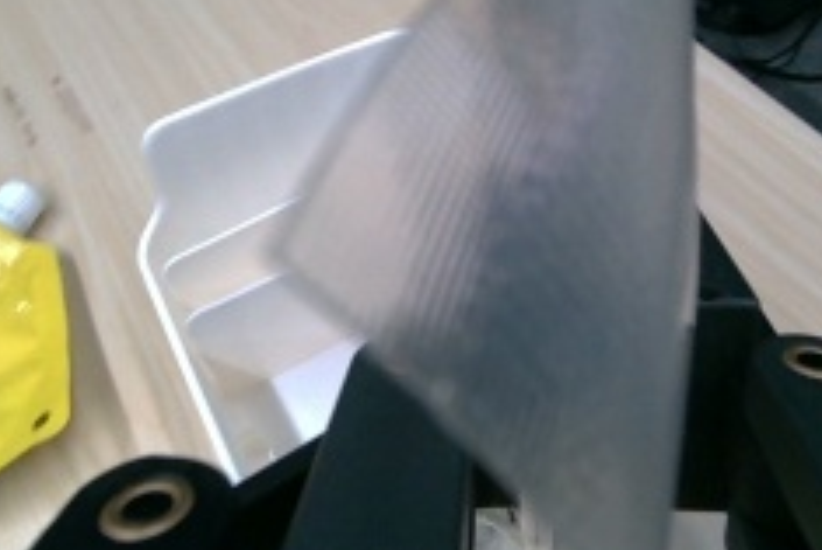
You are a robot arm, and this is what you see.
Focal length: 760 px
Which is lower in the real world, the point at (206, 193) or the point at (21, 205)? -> point at (21, 205)
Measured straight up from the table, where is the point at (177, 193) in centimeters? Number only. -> 6.8
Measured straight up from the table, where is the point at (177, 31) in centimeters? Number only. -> 0.0
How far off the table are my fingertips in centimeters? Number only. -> 20.5
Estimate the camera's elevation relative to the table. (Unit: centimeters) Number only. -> 29.6
